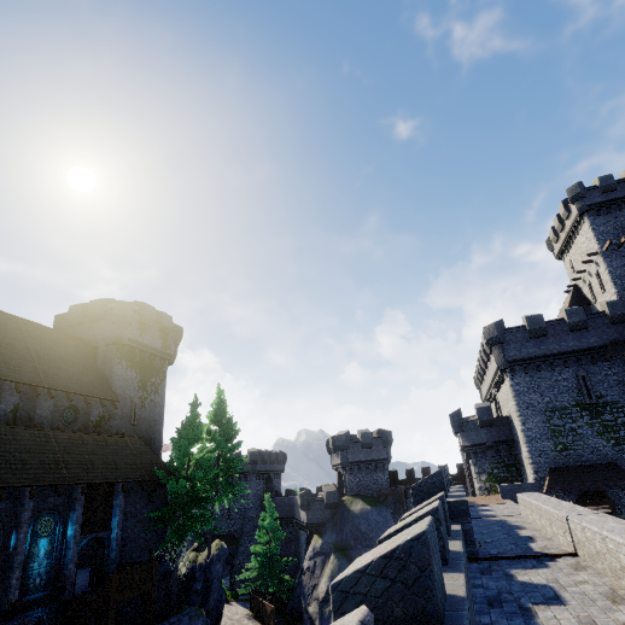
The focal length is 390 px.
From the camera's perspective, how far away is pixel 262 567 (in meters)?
36.2

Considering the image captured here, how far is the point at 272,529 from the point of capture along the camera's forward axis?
127ft

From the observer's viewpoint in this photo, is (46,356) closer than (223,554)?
Yes

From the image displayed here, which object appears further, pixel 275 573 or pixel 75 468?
pixel 275 573

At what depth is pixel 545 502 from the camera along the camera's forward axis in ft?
45.5

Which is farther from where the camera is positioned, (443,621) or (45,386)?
(45,386)

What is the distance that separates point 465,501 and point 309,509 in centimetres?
3472

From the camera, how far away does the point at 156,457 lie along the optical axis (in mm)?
30220

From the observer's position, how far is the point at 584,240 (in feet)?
130

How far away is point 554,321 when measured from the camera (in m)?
30.4

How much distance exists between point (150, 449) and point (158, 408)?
5.31 meters

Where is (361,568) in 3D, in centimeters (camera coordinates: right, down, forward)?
(58, 301, 430)

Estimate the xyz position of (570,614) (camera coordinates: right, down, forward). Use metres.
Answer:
(4.62, 5.43, 6.25)

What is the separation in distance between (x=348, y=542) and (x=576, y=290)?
37.7m

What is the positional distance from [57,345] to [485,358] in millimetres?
36131

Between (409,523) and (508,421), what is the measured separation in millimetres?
31108

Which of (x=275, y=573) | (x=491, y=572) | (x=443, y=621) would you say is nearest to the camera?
(x=443, y=621)

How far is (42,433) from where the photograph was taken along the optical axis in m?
23.5

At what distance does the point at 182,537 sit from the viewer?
24.8m

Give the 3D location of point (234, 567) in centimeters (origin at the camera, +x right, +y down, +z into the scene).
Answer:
(-1022, 3434, 5045)

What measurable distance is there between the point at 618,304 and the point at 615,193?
52.7 ft

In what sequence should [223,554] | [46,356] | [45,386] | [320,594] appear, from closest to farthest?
[45,386] → [46,356] → [223,554] → [320,594]

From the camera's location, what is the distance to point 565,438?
1077 inches
